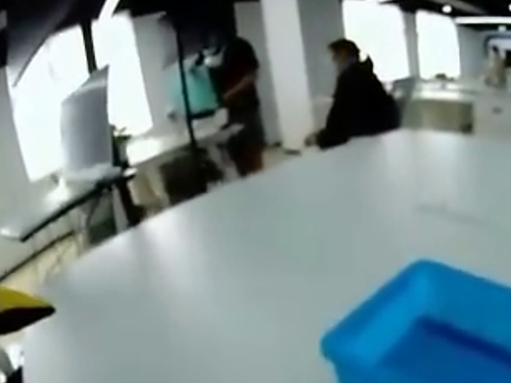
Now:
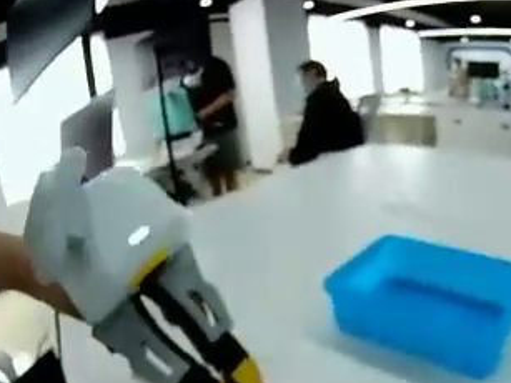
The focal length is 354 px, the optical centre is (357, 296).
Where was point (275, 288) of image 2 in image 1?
[269, 322]
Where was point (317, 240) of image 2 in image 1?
[331, 251]
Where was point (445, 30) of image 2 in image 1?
[482, 18]
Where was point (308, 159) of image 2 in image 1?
[338, 142]
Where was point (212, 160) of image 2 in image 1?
[237, 140]
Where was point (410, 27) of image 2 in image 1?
[446, 13]
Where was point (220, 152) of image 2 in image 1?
[246, 132]
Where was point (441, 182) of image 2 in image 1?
[481, 179]
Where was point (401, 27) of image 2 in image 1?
[438, 12]
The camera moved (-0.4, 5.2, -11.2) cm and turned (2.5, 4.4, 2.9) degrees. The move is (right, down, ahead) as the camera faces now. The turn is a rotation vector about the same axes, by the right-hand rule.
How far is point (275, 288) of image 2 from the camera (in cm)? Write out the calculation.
In image 1: (269, 322)
Lens distortion: small
Without the rotation = (269, 322) rotated by (-2.5, -4.4, -2.9) degrees = (241, 344)
Parallax in y = 344 - 288 = 56 px
Pixels from centre = 344 - 296 = 48 px
Depth = (focal length · move down - pixels from centre · move ahead) / parallax = (354 · 5.2 - 48 · (-11.2)) / 56 = (1840.8 - (-537.6)) / 56 = 2378.4 / 56 = 42.5 cm
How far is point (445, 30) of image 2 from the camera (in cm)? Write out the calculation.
In image 1: (482, 18)
Lens distortion: too large to triangulate
Depth ≈ 434.0 cm
